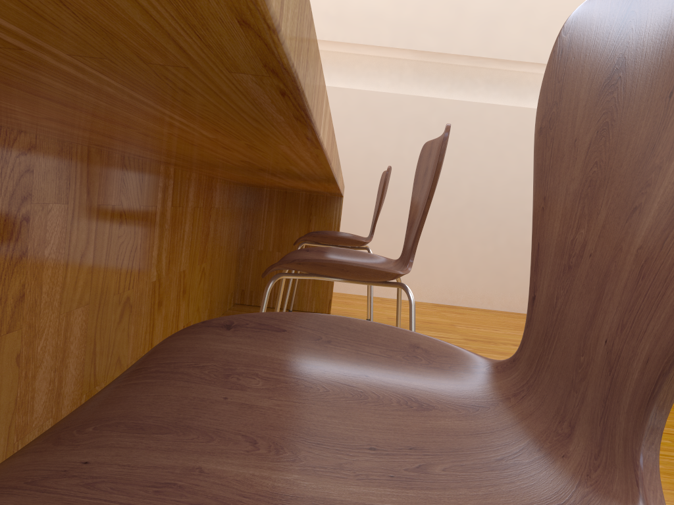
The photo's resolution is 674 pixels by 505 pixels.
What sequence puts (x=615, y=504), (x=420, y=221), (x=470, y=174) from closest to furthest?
(x=615, y=504)
(x=420, y=221)
(x=470, y=174)

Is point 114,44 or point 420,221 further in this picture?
point 420,221

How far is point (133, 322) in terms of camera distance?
1398 mm

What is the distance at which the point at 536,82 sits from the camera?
3611 millimetres

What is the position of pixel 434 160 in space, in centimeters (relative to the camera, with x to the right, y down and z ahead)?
(21, -20, 128)

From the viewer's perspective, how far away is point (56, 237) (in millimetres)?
983

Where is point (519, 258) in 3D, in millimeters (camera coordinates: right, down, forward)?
(1087, 37, 3473)

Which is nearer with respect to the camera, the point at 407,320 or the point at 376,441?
the point at 376,441

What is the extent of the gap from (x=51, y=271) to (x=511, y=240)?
2.91 meters

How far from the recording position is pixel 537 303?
0.41 meters

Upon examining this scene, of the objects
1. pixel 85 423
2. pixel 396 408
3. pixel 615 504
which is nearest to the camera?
pixel 615 504

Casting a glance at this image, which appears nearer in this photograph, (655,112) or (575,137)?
(655,112)

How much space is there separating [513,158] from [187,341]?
10.6 feet

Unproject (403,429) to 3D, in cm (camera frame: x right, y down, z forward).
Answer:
(4, 11, 37)

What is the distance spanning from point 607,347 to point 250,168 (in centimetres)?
96

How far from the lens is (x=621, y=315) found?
0.97 ft

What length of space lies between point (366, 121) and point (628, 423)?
328 cm

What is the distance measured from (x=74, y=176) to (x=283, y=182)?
79cm

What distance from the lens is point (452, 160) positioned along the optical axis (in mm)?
3439

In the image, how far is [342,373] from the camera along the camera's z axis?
0.47 metres

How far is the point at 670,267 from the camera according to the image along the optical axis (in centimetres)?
26

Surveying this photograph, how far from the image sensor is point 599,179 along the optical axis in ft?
1.24

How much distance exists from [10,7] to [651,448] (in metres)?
0.32
